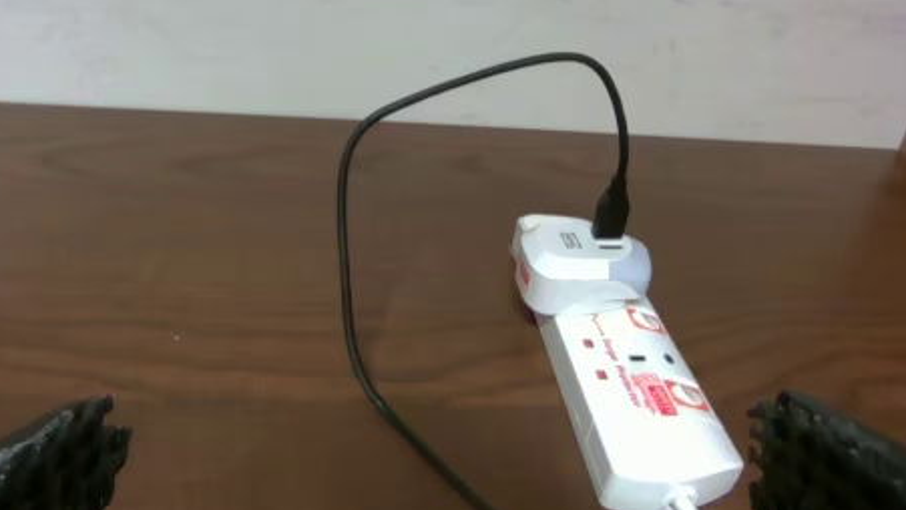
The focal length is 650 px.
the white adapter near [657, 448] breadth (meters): 0.06
